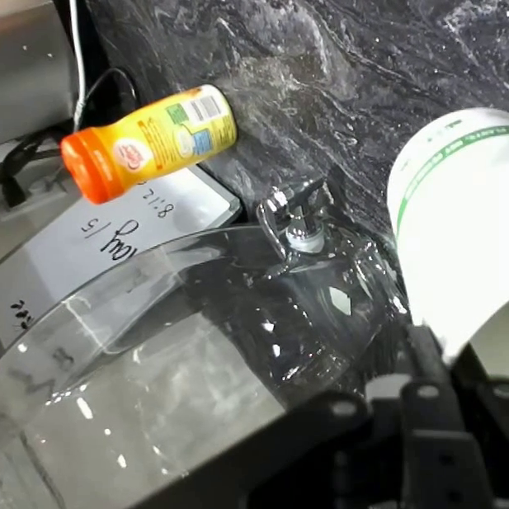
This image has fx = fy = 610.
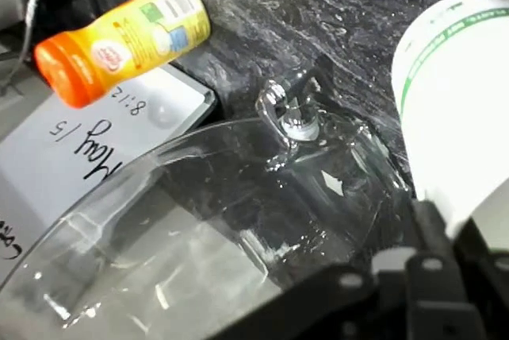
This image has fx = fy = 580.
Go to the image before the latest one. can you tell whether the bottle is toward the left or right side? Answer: left
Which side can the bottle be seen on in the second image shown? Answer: left
